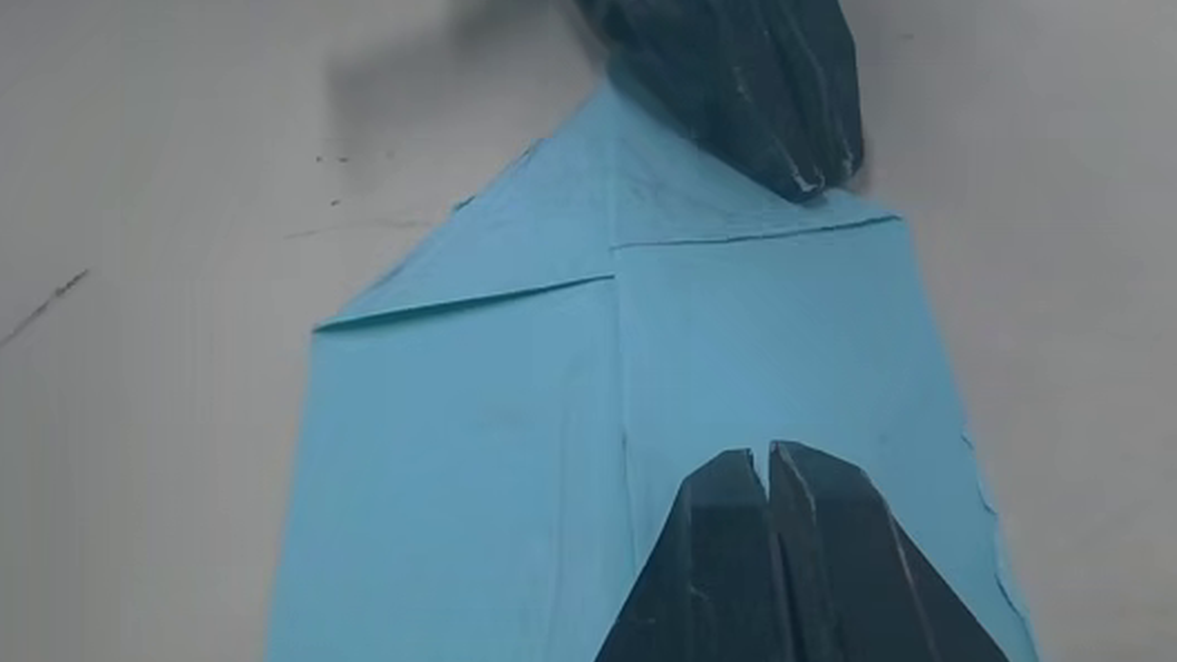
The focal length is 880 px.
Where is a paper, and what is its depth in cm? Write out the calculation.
Location: (625, 315)
Edges: (291, 512), (957, 402)
Apparent size = sqrt((957 - 291)**2 + (512 - 402)**2) = 675 px
Real size ~ 8.8 cm
Distance = focal length * real size / apparent size = 880 * 8.8 / 675 = 11.5 cm
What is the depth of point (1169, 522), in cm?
10.3
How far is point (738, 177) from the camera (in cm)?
13.7
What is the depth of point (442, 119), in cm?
15.4
